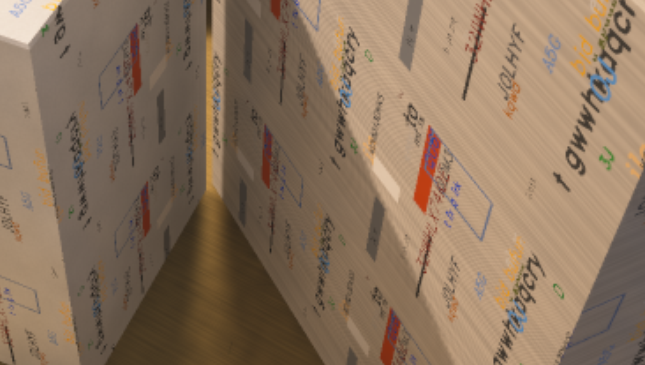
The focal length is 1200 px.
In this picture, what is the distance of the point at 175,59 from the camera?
1.181 ft

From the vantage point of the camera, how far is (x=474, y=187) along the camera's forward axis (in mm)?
266

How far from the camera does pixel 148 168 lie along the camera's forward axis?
37.0cm

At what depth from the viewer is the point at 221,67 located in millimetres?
389

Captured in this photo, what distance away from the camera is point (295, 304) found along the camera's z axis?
1.331 feet

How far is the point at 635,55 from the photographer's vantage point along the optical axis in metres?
0.202

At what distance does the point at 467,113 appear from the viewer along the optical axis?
0.844 ft

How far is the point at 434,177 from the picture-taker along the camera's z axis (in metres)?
0.281

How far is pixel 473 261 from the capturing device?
0.279 metres
